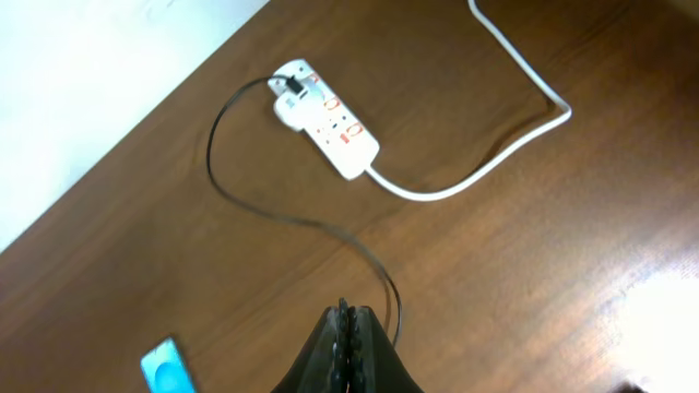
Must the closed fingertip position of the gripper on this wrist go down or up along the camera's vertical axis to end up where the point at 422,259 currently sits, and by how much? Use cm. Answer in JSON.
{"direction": "down", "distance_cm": 4.8}

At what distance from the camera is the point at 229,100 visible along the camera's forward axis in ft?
1.948

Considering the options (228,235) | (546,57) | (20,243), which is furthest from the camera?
(20,243)

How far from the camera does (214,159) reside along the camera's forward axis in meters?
0.581

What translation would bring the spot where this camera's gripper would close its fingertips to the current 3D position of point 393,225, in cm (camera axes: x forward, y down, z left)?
(38.7, 0.5, -6.4)

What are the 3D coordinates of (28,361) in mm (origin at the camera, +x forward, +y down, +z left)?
(601, 284, 542)

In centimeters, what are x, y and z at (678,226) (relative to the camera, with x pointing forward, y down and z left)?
(39.9, 3.5, -37.7)

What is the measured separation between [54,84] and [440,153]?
21.74 inches

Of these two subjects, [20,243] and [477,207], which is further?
[20,243]

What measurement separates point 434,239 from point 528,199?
0.127 meters

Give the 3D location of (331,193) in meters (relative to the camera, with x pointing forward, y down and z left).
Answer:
(0.515, -0.003, 0.022)

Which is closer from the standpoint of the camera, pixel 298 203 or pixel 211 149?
pixel 298 203

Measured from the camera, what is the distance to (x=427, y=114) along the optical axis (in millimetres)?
501

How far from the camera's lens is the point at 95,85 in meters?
0.535

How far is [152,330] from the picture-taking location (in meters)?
0.549

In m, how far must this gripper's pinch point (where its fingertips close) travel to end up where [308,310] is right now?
0.417

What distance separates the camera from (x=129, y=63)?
54.2 centimetres

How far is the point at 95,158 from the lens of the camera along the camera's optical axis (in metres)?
0.635

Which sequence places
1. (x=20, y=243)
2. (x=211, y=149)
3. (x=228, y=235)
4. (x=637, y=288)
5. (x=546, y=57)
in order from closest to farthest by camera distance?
(x=637, y=288), (x=546, y=57), (x=228, y=235), (x=211, y=149), (x=20, y=243)

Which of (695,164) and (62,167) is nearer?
(695,164)

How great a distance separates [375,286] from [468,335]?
0.420 ft

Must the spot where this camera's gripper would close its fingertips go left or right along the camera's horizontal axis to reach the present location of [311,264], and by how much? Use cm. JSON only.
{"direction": "left", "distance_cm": 4.9}

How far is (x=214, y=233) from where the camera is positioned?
55.4 cm

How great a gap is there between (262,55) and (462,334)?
0.523 metres

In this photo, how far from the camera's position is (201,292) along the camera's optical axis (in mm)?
539

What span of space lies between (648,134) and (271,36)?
55.8 centimetres

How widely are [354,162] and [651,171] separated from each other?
358mm
